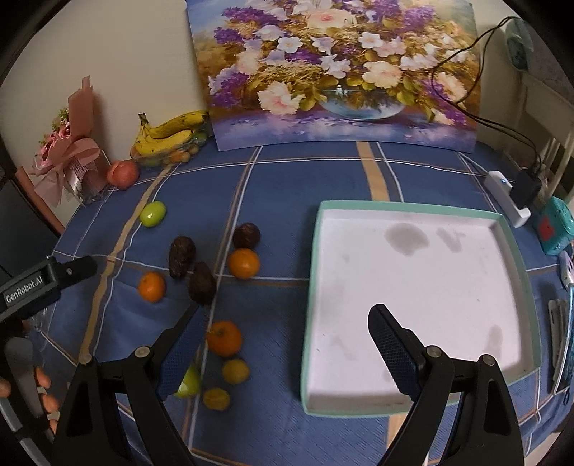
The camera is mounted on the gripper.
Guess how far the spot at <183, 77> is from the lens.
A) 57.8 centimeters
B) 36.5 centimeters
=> B) 36.5 centimeters
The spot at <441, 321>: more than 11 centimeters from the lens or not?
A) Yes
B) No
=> A) Yes
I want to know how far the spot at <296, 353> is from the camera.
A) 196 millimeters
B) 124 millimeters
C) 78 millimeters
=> A) 196 millimeters
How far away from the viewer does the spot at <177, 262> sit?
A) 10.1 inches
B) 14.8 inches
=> A) 10.1 inches
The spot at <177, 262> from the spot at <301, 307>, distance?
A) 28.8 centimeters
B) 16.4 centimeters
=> B) 16.4 centimeters
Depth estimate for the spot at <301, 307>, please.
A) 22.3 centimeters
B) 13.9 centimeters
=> A) 22.3 centimeters
